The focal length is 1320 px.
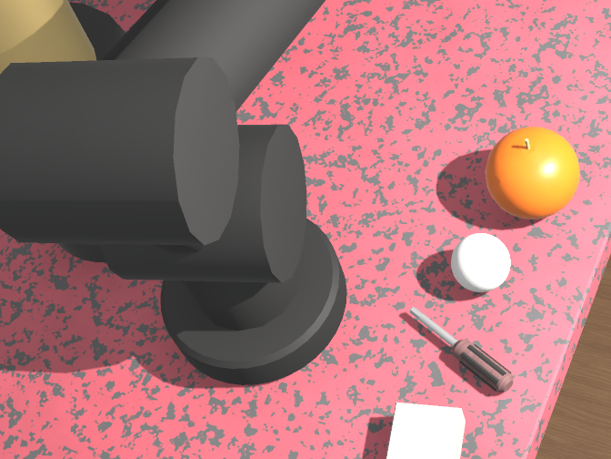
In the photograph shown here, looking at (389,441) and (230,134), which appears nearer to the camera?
(230,134)

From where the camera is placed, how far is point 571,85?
3.446 ft

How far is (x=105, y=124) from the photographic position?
27.50 inches

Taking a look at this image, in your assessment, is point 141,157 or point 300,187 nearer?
point 141,157

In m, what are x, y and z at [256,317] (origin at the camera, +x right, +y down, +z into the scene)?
(-0.035, 0.063, 0.945)

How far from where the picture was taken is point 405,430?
2.953 ft

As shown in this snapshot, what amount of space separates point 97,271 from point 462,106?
1.057ft

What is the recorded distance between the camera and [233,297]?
920 mm

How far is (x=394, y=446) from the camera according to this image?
0.90m

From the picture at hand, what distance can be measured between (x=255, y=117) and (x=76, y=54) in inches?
8.65

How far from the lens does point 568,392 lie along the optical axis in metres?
1.86

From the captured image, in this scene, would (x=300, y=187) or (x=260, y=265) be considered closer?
(x=260, y=265)

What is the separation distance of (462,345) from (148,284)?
0.860 ft

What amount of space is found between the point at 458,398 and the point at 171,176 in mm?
332

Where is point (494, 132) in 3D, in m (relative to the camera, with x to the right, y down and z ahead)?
(0.149, -0.076, 1.043)

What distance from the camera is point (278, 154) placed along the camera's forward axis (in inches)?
33.92

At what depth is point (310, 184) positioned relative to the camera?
105.8 centimetres
